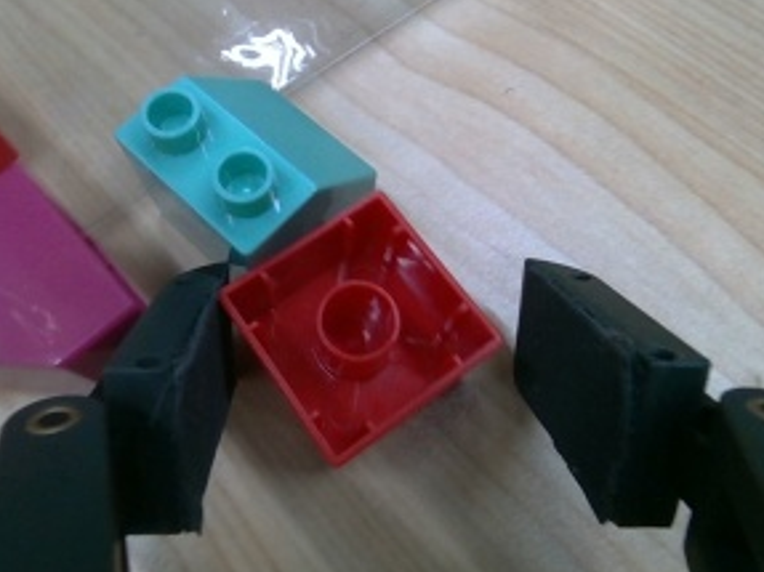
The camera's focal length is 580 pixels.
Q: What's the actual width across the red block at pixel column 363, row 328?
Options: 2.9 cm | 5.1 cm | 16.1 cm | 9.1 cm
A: 2.9 cm
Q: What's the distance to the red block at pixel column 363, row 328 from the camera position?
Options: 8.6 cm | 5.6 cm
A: 8.6 cm
